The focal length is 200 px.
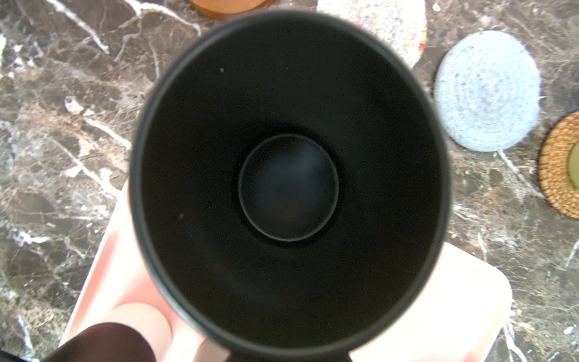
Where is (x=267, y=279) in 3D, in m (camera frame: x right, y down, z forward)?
(-0.010, 0.041, 0.090)

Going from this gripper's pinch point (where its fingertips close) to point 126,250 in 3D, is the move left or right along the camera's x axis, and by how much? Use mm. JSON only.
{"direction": "left", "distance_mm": 155}

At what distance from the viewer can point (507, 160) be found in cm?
20.9

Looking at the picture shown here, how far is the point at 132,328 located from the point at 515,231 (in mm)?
376

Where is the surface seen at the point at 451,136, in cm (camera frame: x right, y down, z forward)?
(16.1, -4.0, 20.0)

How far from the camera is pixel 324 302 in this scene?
0.227 feet

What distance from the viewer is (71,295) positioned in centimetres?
19.7

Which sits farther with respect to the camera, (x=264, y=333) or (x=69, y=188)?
(x=69, y=188)

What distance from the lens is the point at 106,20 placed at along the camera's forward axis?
0.597 ft

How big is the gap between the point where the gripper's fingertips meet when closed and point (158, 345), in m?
0.161

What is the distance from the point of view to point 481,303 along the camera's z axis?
0.699ft

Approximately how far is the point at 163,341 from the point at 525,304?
371 millimetres

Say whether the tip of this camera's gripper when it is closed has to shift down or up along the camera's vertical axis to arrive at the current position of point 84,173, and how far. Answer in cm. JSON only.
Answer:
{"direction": "up", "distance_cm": 5.6}

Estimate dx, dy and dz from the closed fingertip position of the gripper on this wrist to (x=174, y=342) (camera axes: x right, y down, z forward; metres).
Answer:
(-0.114, 0.100, 0.106)

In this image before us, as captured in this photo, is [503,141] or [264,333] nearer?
[264,333]

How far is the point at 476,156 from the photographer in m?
0.207

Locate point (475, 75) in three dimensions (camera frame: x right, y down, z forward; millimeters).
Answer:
(180, -94, 195)

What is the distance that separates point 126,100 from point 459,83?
1.032 ft

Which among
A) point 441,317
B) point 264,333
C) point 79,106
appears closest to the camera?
point 264,333

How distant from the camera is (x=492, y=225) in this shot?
21.2 cm

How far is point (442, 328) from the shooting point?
8.39 inches

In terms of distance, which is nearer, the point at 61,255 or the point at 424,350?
the point at 61,255

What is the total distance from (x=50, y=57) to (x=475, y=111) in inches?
15.66

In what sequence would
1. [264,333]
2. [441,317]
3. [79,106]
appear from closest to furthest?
[264,333]
[79,106]
[441,317]

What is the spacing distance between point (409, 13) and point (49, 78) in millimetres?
334

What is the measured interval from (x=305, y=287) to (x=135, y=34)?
0.242 meters

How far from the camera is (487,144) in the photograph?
200 mm
